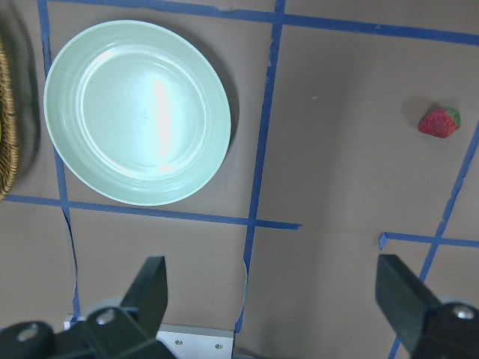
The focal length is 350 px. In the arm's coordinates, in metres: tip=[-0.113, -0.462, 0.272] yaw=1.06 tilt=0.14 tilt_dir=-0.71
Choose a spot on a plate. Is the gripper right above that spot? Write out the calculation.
Plate: pixel (137, 108)
Spot straight below the gripper: (266, 136)
Gap right in the image ≈ -0.139 m
Gap up in the image ≈ 0.036 m
Image right, in the arm's axes = (cos(yaw), sin(yaw)) = (cos(1.06), sin(1.06)) = (0.489, 0.872)
Image up, in the arm's axes = (-sin(yaw), cos(yaw)) = (-0.872, 0.489)
Move = gap right × image right + gap up × image up = -0.139 × (0.489, 0.872) + 0.036 × (-0.872, 0.489) = (-0.099, -0.104) m
Target = tip + move = (-0.113, -0.462) + (-0.099, -0.104) = (-0.212, -0.566) m
Distance to move = √((-0.099)² + (-0.104)²) = 0.144 m
Lined up (within 0.02 m)? 0.144 ≥ 0.02, so no
